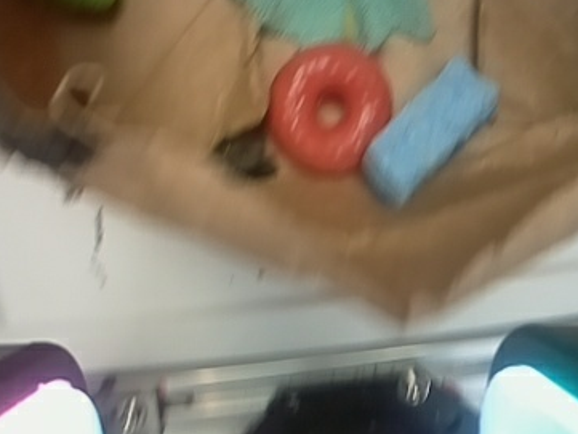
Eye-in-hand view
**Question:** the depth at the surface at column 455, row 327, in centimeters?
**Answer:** That's 19.5 cm.

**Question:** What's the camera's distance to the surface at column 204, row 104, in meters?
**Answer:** The depth is 0.168 m.

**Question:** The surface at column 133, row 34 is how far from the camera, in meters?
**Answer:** Somewhere near 0.165 m.

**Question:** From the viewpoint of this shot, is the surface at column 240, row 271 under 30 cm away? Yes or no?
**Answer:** Yes

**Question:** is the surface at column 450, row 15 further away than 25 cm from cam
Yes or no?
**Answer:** No

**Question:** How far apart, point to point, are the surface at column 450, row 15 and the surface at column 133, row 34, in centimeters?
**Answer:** Around 10.3 cm.

